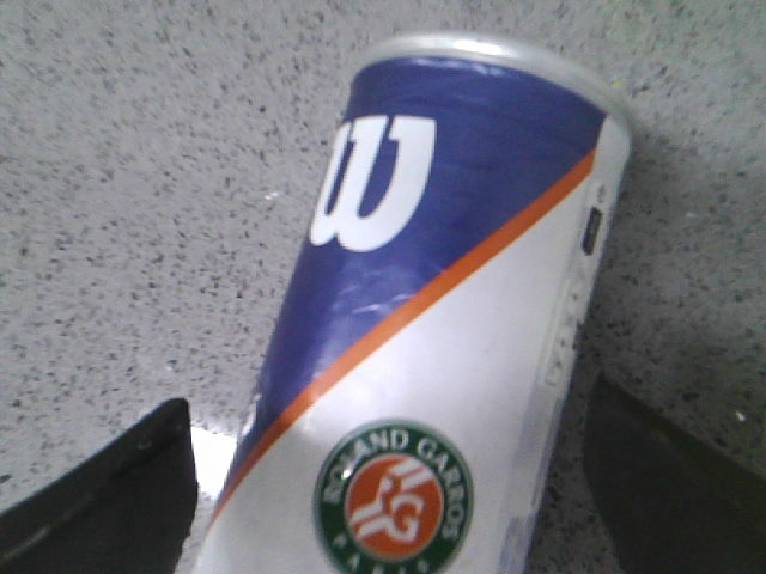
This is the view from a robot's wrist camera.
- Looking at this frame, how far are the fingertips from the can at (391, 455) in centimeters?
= 0.5
